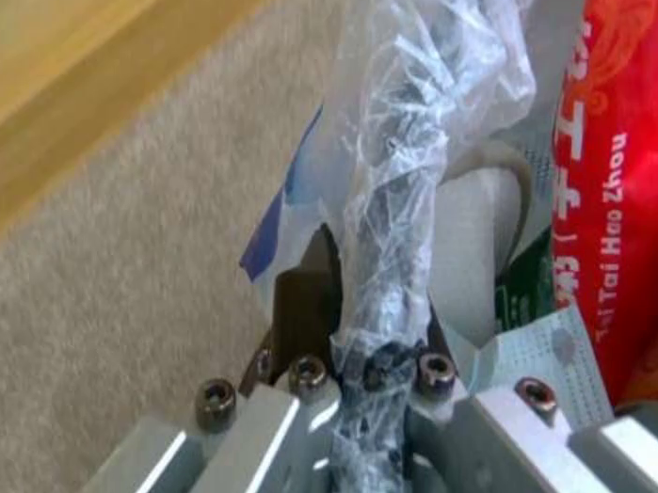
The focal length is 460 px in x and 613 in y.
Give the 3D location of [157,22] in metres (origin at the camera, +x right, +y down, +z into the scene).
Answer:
(-0.171, -0.168, 0.452)

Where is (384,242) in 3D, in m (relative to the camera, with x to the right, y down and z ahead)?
(0.013, -0.001, 0.113)

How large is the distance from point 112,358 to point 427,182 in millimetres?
356

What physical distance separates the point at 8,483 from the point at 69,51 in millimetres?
276

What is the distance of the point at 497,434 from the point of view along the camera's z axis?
8.2 cm

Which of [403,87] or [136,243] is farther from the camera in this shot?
[136,243]

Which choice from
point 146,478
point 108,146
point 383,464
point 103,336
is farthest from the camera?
point 108,146

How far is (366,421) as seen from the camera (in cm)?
10.2

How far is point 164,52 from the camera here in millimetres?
479

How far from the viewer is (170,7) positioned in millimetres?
459

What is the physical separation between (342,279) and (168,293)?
336mm

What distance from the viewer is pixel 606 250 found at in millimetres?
172

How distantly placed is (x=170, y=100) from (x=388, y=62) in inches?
17.18

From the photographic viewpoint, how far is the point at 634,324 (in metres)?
0.181

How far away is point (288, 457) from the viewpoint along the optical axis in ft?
0.280

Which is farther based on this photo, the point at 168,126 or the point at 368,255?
the point at 168,126

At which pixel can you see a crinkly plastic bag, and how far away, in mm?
[424,64], 122 mm

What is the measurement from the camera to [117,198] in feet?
1.465
